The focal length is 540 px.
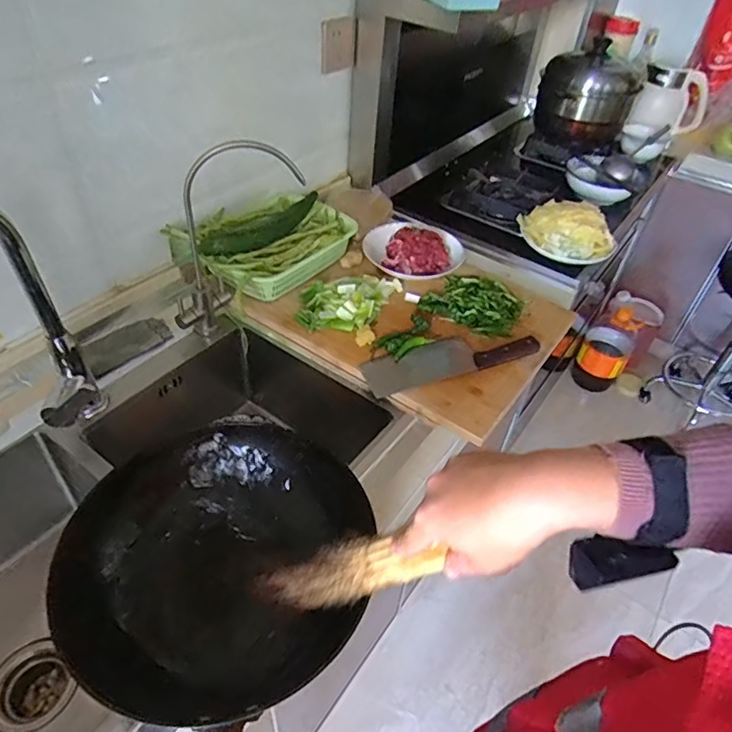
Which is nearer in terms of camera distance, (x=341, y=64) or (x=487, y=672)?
(x=341, y=64)

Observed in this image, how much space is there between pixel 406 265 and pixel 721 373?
1353 mm

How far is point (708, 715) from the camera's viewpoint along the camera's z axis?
0.238 meters

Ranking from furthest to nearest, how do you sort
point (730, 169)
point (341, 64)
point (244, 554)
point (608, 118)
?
point (730, 169) → point (608, 118) → point (341, 64) → point (244, 554)

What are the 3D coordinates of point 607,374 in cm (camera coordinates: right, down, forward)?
(83.9, 2.9, 187.3)

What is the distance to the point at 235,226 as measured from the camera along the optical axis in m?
0.963

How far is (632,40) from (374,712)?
6.256 feet

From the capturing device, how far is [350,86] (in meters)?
1.115

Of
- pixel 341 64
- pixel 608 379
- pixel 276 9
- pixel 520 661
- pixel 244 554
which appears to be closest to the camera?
pixel 244 554

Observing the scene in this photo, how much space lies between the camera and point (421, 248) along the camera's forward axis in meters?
1.013

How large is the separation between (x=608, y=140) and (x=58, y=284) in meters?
1.332

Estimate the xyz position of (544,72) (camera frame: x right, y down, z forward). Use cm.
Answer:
(44.9, -73.8, 135.4)

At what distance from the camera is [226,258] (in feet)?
2.985

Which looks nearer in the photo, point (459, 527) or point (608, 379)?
point (459, 527)

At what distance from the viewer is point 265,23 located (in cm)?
94.1

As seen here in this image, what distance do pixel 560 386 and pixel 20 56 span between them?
172.0cm

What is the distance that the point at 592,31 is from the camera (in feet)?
4.870

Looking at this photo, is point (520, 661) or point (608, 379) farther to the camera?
point (608, 379)

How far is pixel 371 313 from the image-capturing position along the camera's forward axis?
3.065 ft

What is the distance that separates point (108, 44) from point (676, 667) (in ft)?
2.854

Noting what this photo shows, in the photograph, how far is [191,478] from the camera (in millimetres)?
665

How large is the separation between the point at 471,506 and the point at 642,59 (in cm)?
178.7

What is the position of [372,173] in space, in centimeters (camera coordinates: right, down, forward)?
(1.5, -44.0, 122.7)
